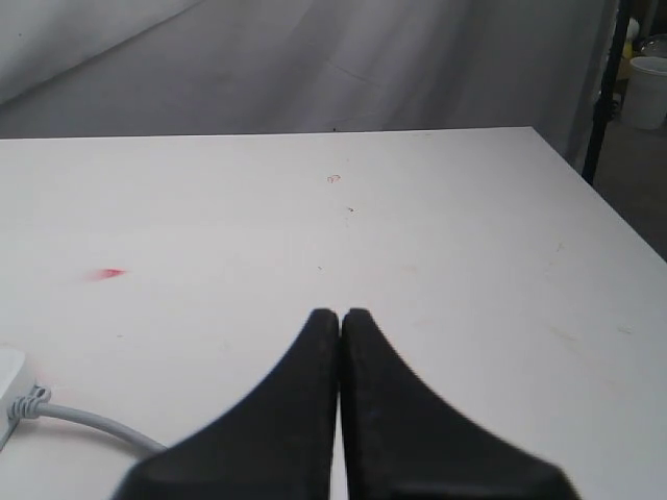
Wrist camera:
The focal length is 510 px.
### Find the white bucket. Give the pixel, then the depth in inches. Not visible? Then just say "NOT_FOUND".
(x=648, y=92), 98.3 inches

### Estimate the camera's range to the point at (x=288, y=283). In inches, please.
about 16.4 inches

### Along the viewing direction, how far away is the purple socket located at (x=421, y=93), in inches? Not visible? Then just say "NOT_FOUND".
NOT_FOUND

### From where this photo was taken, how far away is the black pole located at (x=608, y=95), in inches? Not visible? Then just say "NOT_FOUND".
about 35.8 inches

